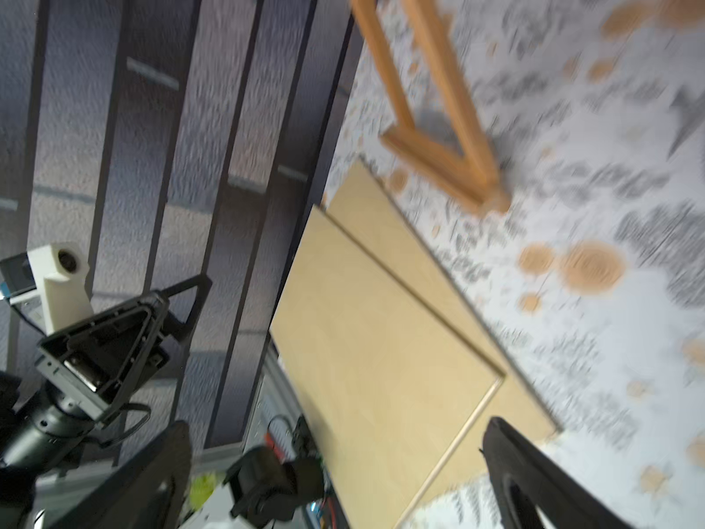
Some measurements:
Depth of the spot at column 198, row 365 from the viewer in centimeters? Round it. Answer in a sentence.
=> Measured from the camera, the spot at column 198, row 365 is 63 cm away.
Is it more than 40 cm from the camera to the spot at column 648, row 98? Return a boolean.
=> False
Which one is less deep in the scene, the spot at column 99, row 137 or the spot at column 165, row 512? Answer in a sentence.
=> Of the two, the spot at column 99, row 137 and the spot at column 165, row 512, the one nearest the camera is the spot at column 165, row 512.
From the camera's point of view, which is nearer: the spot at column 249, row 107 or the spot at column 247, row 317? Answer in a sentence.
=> The spot at column 249, row 107 and the spot at column 247, row 317 differ in depth, and the closer of them is the spot at column 249, row 107.
